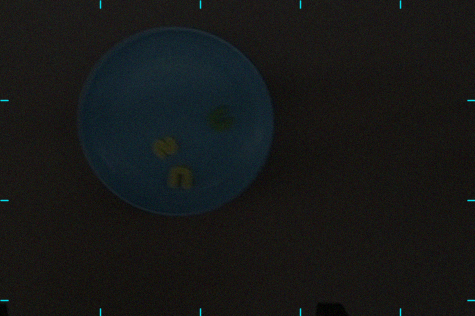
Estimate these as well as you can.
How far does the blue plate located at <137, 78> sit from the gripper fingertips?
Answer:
Close to 39 cm.
